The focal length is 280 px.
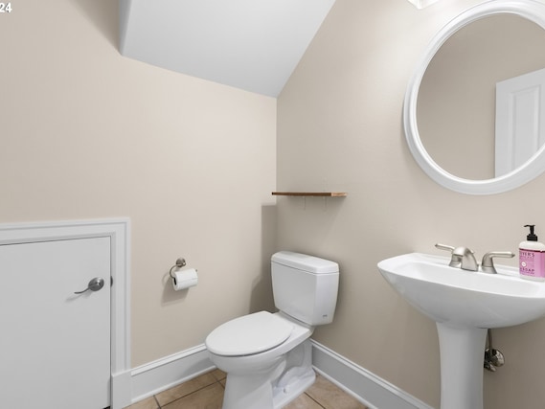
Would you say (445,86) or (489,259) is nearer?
(489,259)

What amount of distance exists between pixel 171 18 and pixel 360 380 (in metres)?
2.27

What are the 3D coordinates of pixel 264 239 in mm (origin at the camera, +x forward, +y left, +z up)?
(2128, 58, -274)

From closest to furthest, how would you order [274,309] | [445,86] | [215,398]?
[445,86], [215,398], [274,309]

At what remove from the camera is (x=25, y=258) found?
1.29 metres

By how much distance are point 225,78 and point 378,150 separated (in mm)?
1118

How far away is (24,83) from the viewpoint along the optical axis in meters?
1.29

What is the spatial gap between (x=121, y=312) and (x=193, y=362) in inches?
23.2

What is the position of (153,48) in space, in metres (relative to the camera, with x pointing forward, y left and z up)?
(1.55, 0.66, 0.87)

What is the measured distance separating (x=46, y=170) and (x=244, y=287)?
4.49ft

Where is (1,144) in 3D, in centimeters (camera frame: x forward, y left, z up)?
(124, 121, 27)

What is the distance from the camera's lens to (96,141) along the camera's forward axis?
4.80 feet

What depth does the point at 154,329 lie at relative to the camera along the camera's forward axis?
1.65 m

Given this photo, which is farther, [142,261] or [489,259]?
[142,261]

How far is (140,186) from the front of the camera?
159cm

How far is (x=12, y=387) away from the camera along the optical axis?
1.27 m

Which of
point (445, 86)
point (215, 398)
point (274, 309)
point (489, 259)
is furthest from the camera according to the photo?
point (274, 309)

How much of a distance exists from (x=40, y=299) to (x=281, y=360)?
1272mm

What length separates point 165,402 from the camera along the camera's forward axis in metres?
1.57

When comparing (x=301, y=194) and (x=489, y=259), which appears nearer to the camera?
(x=489, y=259)

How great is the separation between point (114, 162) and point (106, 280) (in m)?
0.64

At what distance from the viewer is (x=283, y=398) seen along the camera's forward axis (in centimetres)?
155

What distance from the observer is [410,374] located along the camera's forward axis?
1.36m
